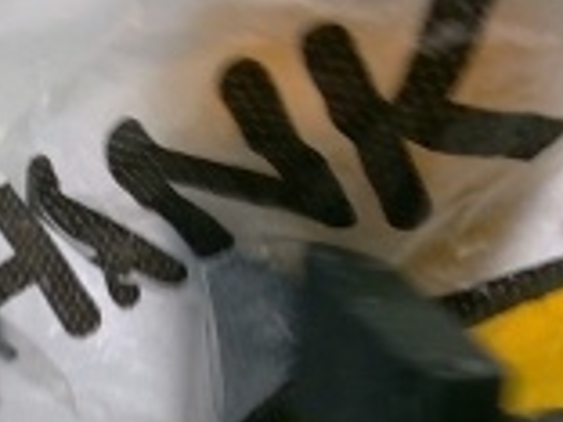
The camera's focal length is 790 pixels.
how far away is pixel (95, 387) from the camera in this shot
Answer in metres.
0.141 metres
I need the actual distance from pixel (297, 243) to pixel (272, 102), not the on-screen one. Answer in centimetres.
2.4 centimetres
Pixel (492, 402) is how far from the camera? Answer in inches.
3.2 inches
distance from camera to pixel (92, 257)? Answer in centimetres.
13.3 centimetres
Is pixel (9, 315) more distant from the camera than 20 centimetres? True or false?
false
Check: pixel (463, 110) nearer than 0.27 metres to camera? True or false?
true
